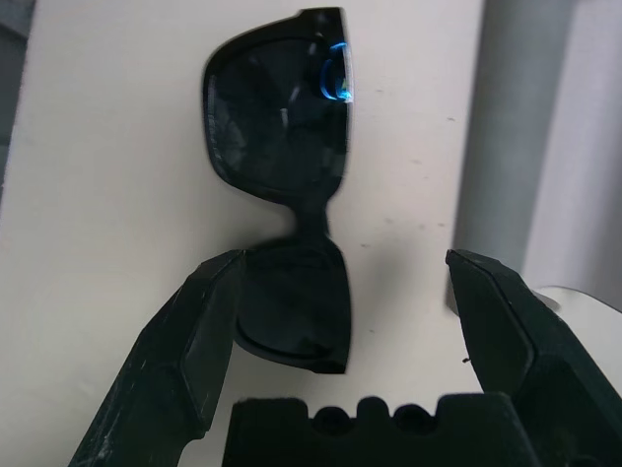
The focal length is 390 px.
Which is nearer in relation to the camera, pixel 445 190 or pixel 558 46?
pixel 558 46

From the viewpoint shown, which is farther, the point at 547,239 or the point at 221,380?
the point at 547,239

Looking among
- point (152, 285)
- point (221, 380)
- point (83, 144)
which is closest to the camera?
point (221, 380)

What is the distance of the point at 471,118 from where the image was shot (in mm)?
161

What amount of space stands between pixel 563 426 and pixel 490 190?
10.0 centimetres

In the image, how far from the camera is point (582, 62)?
6.73 inches

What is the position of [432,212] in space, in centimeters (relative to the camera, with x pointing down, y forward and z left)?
(-1.0, 17.5, -5.4)

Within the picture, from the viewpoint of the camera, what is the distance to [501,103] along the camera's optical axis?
5.83 inches

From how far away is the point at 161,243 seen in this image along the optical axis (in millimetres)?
145

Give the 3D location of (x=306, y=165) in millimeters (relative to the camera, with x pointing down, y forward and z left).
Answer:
(-26, 145, 2)

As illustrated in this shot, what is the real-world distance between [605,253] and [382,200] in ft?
0.41

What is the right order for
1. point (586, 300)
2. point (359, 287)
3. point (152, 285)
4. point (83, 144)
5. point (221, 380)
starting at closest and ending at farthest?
point (221, 380), point (83, 144), point (152, 285), point (359, 287), point (586, 300)

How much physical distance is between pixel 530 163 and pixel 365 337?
104mm

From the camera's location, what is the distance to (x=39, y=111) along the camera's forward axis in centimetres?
12.1

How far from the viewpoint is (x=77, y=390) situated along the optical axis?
0.507 feet

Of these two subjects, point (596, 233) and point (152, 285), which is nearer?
point (152, 285)

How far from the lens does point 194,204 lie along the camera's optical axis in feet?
0.47

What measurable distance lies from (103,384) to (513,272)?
0.516ft

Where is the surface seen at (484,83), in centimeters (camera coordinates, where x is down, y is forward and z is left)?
(-6.0, 15.5, -6.9)

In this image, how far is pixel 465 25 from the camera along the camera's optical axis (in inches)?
5.99

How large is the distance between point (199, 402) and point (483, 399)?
5.6cm

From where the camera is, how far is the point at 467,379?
219mm
